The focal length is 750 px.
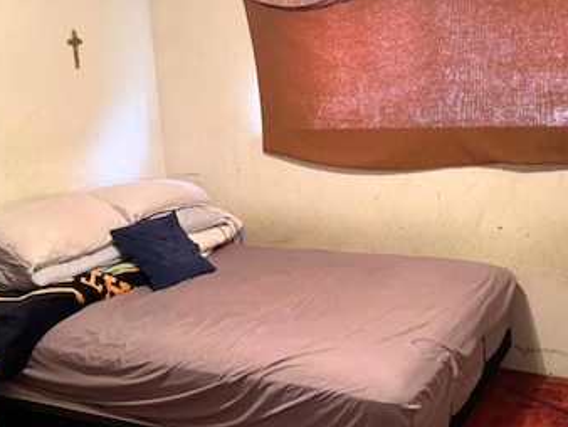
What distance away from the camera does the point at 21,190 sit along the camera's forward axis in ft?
11.8

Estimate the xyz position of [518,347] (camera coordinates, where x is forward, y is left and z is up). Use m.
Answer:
(3.61, -1.14, -0.65)

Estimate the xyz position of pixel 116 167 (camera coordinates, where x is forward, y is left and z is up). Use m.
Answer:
(4.16, 0.91, 0.25)

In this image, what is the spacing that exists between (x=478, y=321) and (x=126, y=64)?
95.4 inches

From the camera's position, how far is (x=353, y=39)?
3699mm

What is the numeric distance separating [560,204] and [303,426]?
1723 mm

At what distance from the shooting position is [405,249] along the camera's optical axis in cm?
385

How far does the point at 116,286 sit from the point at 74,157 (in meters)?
0.93

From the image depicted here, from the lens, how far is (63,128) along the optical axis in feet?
12.5

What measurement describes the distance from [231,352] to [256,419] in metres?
0.26

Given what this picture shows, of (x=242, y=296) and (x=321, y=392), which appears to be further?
(x=242, y=296)

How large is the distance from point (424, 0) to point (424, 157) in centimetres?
75

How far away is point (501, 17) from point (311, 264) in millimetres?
1448

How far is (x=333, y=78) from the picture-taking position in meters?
3.80

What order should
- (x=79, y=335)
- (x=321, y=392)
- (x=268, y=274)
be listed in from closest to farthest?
(x=321, y=392) < (x=79, y=335) < (x=268, y=274)

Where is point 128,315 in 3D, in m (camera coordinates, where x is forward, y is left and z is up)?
(3.01, 0.61, -0.40)

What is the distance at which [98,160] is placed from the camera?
4.03 m

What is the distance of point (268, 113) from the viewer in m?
4.05

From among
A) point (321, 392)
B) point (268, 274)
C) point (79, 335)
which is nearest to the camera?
point (321, 392)

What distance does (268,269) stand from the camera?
3.56 metres

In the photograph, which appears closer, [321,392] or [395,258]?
[321,392]

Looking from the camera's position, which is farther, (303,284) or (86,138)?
(86,138)

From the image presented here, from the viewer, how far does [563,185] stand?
3.37 m
